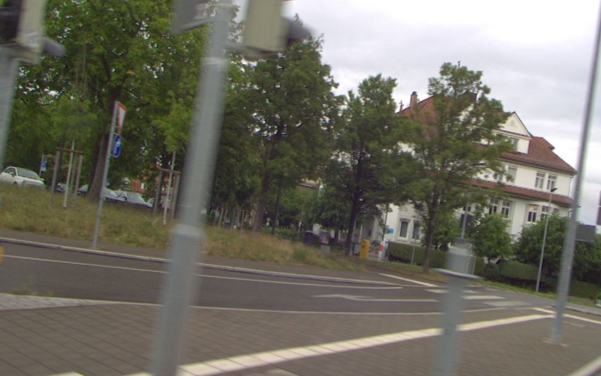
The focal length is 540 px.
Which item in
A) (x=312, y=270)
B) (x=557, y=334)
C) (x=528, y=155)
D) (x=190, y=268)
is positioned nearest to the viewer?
(x=190, y=268)

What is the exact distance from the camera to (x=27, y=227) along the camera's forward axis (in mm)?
16301

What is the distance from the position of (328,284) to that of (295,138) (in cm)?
696

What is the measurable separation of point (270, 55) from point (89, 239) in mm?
14392

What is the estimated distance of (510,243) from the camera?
140 feet

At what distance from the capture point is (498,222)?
4401 centimetres

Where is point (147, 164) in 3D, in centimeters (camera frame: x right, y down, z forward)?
(-987, -138, 3625)

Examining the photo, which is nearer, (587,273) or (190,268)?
(190,268)

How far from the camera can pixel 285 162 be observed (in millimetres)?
19605

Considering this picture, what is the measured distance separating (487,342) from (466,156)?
17.5 meters

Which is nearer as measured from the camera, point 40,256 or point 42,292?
point 42,292

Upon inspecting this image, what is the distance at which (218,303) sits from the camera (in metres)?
8.96

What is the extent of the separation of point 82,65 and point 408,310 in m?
15.5

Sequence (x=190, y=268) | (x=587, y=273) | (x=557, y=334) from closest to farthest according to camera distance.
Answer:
(x=190, y=268) → (x=557, y=334) → (x=587, y=273)

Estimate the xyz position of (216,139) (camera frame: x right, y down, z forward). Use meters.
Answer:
(-0.43, -0.24, 2.91)

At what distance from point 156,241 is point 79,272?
651 centimetres

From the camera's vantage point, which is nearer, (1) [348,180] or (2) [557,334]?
(2) [557,334]

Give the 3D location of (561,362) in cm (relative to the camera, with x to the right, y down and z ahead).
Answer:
(386, 247, 758)

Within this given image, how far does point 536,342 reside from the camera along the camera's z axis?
29.8 feet

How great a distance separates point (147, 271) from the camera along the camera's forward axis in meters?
11.8

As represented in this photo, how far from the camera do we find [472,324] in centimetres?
1026

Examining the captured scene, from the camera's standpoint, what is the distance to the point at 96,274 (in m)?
10.5

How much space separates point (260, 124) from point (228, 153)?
13494mm
